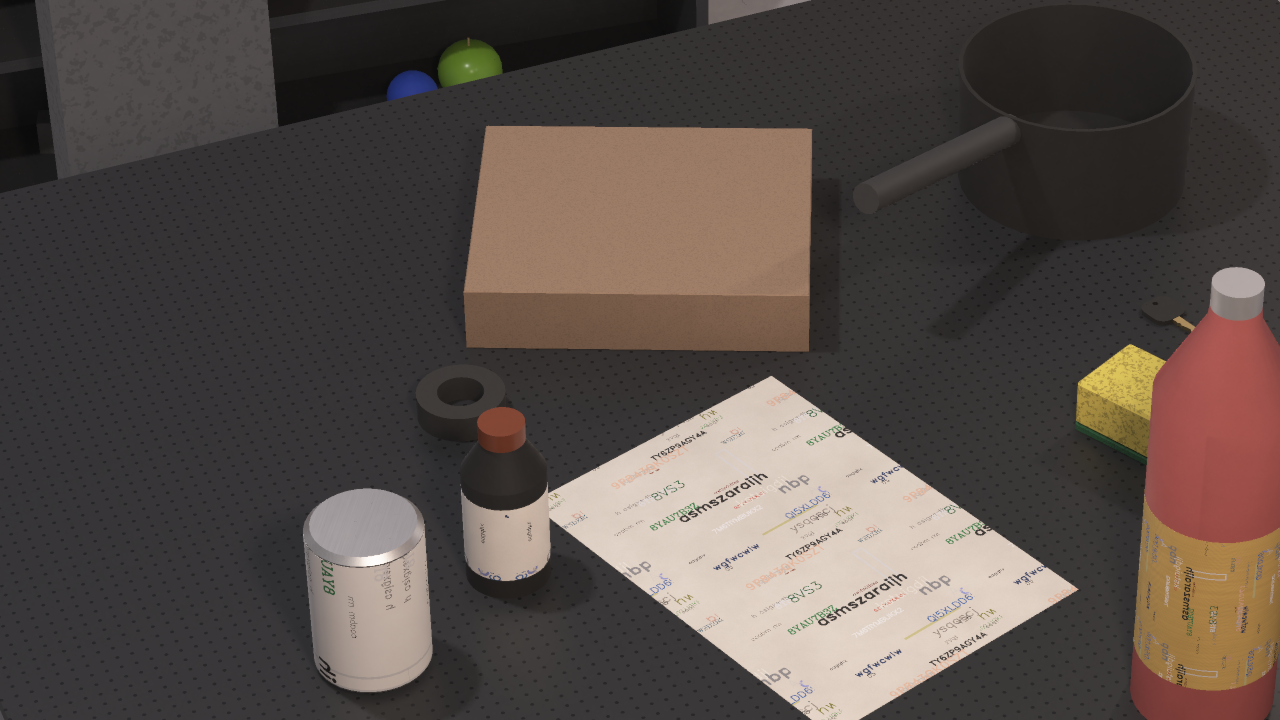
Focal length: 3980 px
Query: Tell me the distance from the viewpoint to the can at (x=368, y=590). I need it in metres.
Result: 2.41 metres.
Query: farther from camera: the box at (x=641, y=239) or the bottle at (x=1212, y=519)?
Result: The box.
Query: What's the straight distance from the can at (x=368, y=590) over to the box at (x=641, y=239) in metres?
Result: 0.45 metres.
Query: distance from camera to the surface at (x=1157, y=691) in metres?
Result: 2.41 metres.
